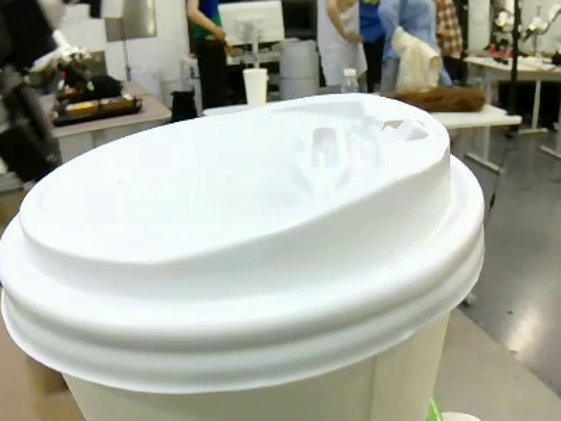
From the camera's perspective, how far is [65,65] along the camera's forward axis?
6.625 ft

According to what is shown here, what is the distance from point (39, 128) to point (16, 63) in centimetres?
5.0

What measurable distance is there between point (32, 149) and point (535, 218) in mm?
3264

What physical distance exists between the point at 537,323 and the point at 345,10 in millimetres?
2056

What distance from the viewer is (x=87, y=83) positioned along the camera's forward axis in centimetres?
214.2

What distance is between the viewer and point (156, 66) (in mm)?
6024

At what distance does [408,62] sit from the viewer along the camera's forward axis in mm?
2578

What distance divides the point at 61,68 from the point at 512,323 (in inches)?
88.89

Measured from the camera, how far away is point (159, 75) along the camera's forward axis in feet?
19.915

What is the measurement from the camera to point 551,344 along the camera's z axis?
1896 millimetres

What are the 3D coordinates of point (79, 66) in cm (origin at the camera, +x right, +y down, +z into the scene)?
(-87.3, -64.7, 207.9)

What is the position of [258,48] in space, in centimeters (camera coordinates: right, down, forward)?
(-21.3, -173.7, 530.3)

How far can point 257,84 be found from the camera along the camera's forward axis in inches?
77.07

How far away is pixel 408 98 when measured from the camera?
2.014 m

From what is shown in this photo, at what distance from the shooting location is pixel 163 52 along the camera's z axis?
236.08 inches

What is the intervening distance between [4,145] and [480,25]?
6169mm

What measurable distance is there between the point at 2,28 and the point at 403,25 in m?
2.831

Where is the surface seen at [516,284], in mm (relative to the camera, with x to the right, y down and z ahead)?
(1175, 345, 2336)
